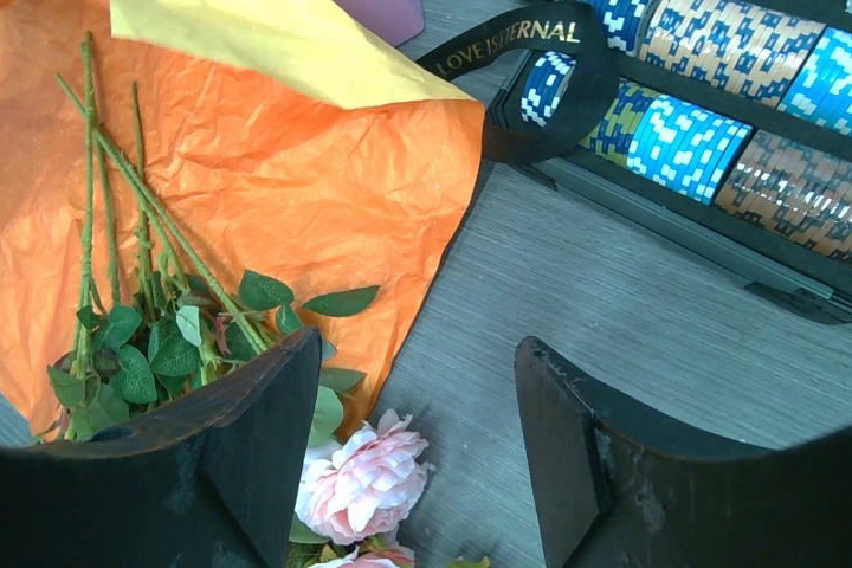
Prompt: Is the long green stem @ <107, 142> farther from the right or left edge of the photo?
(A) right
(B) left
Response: A

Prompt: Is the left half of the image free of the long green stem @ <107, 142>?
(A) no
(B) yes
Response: A

